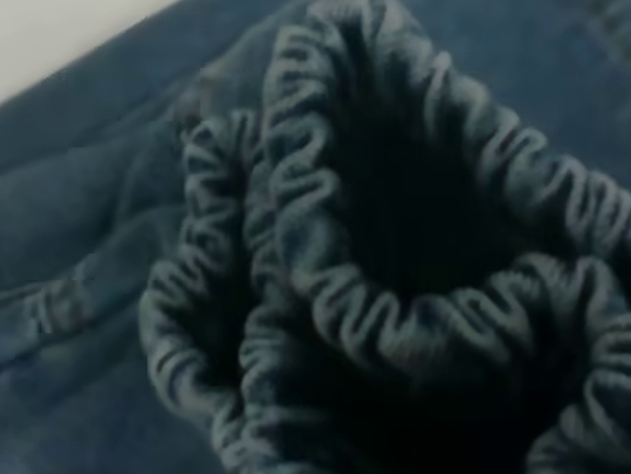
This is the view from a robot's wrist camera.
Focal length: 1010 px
Question: What distance is point (133, 95) from the camera at?
Answer: 282 mm.

Question: Now find how far point (30, 45) is from point (120, 4).
Answer: 27 mm.

Question: At what distance from the camera does point (25, 106) appear?
Answer: 281 mm.

